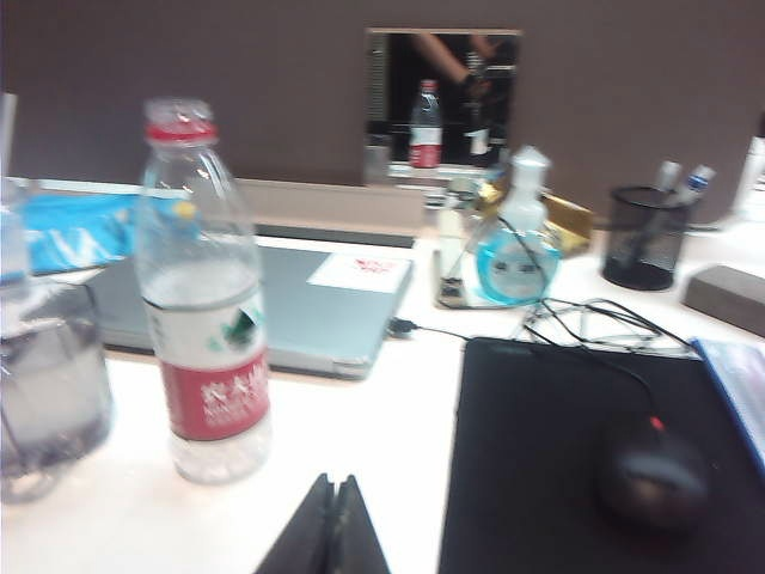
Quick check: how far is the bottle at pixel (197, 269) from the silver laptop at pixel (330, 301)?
25.0 cm
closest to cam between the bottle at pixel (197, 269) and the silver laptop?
The bottle
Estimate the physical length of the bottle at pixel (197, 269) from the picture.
22.2 cm
